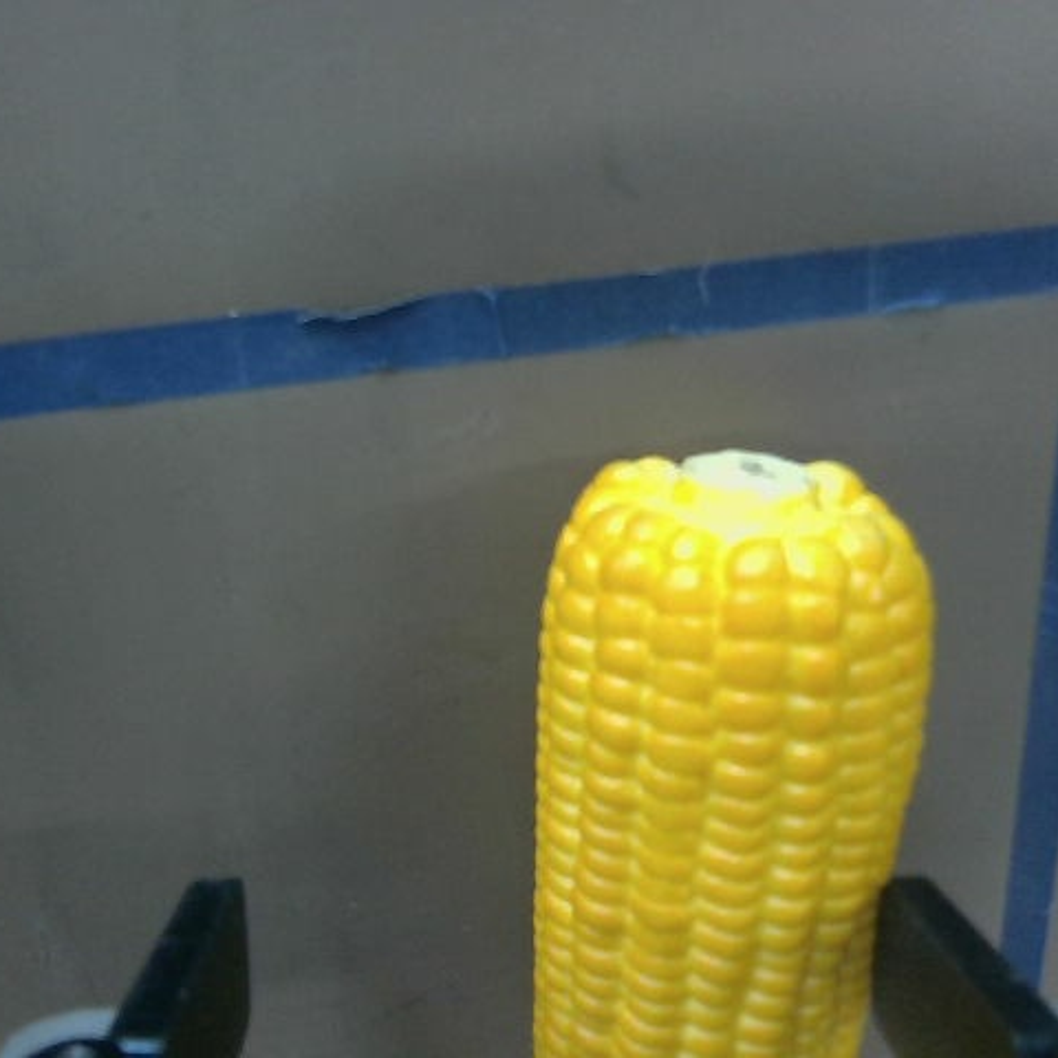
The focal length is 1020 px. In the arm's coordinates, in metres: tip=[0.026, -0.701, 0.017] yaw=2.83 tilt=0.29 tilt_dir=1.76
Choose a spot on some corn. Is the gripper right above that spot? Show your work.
Corn: pixel (739, 607)
Where the gripper would land: (547, 898)
Offset right in the image ≈ 0.016 m
Offset up in the image ≈ 0.060 m
Image right, in the arm's axes = (cos(yaw), sin(yaw)) = (cos(2.83), sin(2.83)) = (-0.952, 0.307)
Image up, in the arm's axes = (-sin(yaw), cos(yaw)) = (-0.307, -0.952)
Move = offset right × image right + offset up × image up = 0.016 × (-0.952, 0.307) + 0.060 × (-0.307, -0.952) = (-0.034, -0.052) m
Target = tip + move = (0.026, -0.701) + (-0.034, -0.052) = (-0.008, -0.753) m
Distance to move = √((-0.034)² + (-0.052)²) = 0.062 m
Lined up (within 0.02 m)? 0.062 ≥ 0.02, so no
